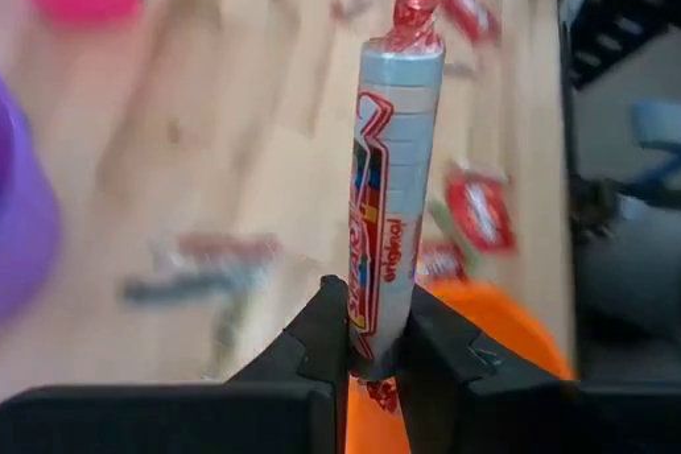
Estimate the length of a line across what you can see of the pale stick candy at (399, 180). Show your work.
True size ≈ 1.2 cm
Edge pixels: (351, 175), (426, 183)
Size in pixels = √((426 − 351)² + (183 − 175)²) = 75 px
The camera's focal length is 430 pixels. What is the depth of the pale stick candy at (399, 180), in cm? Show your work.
Distance from the camera = focal length × true size / size in pixels = 430 × 1.2 / 75 = 6.9 cm
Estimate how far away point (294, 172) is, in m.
0.42
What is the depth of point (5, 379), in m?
0.30
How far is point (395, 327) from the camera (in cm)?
8.1
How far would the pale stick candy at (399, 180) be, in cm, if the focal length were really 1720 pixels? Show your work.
Distance from the camera = focal length × true size / size in pixels = 1720 × 1.2 / 75 = 27.5 cm
